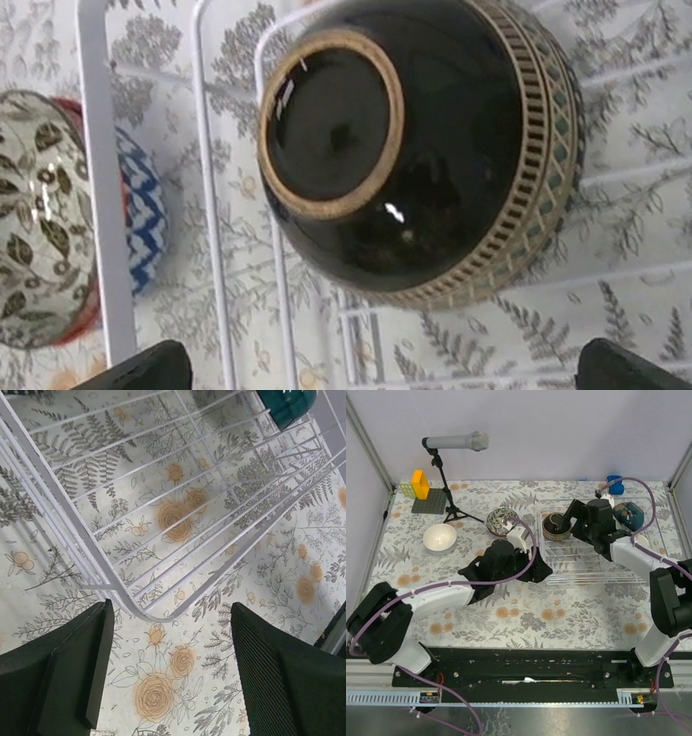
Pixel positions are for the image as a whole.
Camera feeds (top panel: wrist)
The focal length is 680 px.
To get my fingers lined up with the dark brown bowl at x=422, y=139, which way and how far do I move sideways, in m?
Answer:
0.010 m right
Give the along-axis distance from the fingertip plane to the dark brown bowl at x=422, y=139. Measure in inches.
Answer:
2.4 in
